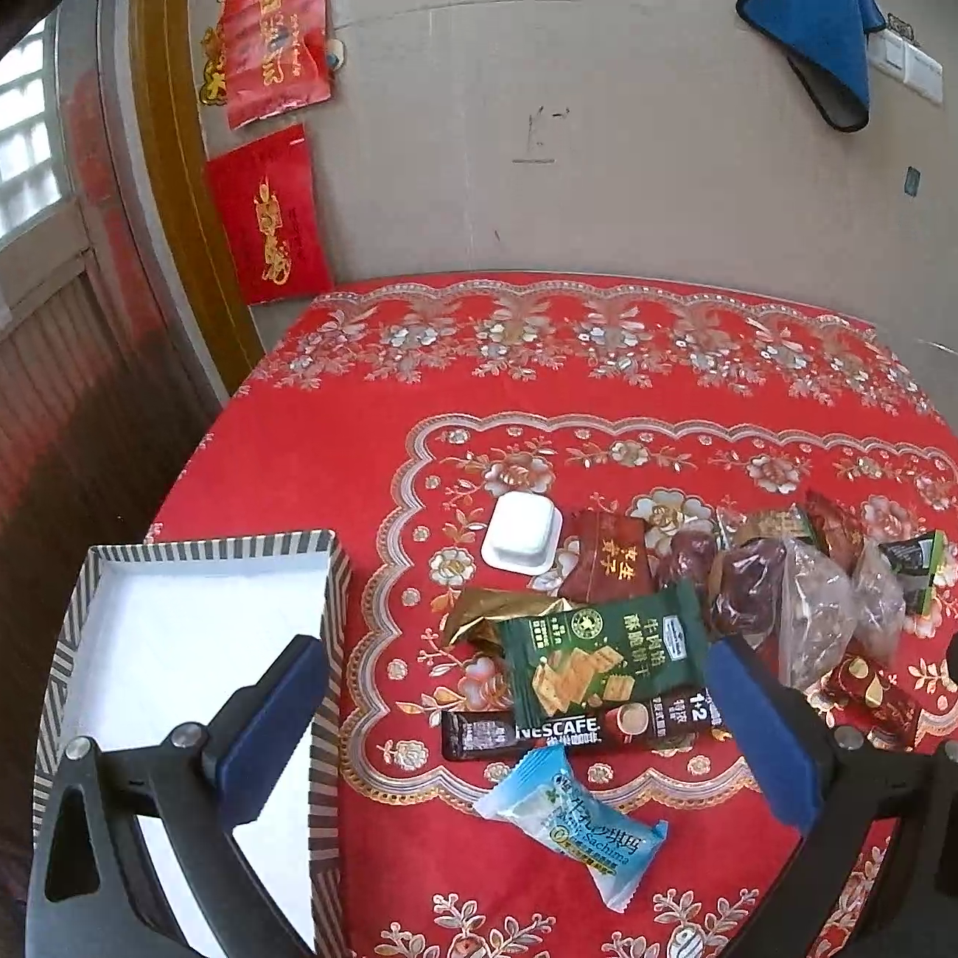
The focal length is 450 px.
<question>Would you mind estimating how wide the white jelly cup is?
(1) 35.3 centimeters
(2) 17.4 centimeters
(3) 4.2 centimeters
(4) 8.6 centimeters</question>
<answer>3</answer>
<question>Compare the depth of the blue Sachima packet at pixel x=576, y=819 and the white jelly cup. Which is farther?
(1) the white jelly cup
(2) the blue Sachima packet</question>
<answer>1</answer>
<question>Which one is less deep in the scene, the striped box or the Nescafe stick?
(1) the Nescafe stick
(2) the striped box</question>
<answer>1</answer>
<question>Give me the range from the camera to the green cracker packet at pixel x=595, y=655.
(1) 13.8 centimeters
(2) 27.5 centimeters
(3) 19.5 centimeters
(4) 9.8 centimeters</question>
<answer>3</answer>
